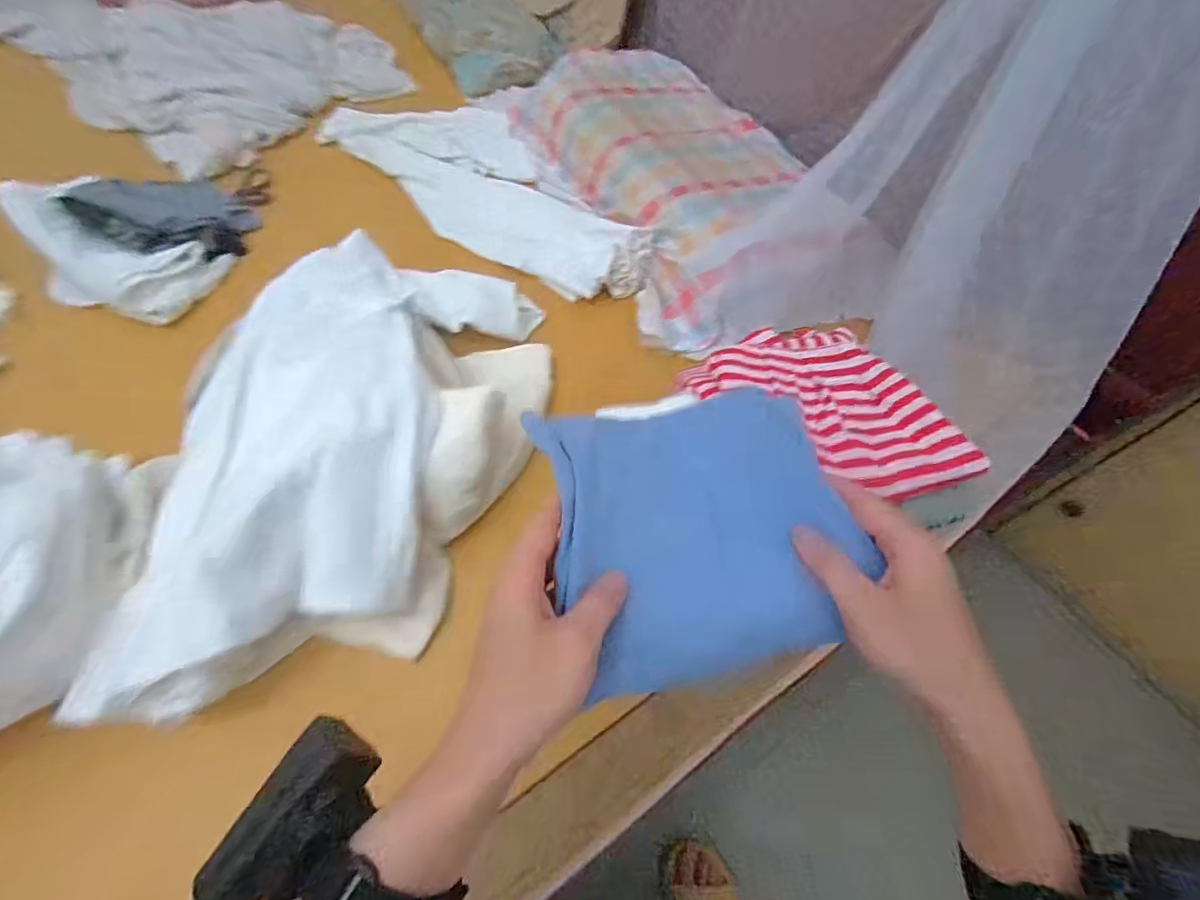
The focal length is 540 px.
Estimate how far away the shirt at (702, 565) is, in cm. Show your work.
Opposite edges: (554, 608), (872, 541)
True span ≈ 18.9 cm
Span in the image = sqrt((872 - 554)^2 + (608 - 541)^2) = 325 px
Depth = focal length * true span / span in the image = 540 * 18.9 / 325 = 31.4 cm
